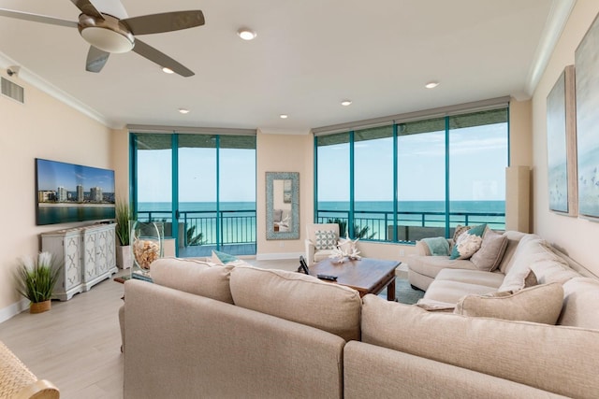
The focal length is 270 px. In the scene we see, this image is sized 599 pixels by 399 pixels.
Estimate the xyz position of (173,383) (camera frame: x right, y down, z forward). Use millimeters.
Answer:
(-680, 996, 1475)

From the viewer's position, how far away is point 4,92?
295 cm

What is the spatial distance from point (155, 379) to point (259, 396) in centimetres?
77

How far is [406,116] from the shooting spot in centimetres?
480

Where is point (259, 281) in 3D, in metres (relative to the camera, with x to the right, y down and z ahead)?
(-0.19, 0.40, 1.33)

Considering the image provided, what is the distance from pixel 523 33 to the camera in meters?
2.46

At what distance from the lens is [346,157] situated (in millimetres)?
5723

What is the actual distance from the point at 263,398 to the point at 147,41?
9.83 feet

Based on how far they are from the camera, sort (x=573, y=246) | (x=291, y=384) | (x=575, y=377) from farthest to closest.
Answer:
(x=573, y=246)
(x=291, y=384)
(x=575, y=377)

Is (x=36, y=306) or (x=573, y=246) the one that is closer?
(x=573, y=246)

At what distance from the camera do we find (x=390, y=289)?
3250mm

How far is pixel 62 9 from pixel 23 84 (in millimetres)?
1820

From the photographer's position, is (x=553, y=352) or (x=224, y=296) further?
(x=224, y=296)

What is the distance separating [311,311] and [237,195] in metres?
5.12

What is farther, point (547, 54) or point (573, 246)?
point (547, 54)

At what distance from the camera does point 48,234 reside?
11.4 ft

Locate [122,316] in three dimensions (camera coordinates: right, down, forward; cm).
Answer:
(-136, 90, 209)

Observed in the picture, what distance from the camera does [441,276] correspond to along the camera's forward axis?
2977 mm

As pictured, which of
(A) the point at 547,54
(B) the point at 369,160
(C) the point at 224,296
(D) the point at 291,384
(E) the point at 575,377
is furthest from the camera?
(B) the point at 369,160

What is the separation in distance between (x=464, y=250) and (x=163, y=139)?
5.67 m

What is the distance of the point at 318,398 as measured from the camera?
3.38 ft

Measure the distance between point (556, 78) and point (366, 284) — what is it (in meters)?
2.63

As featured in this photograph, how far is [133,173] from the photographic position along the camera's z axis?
5527 millimetres
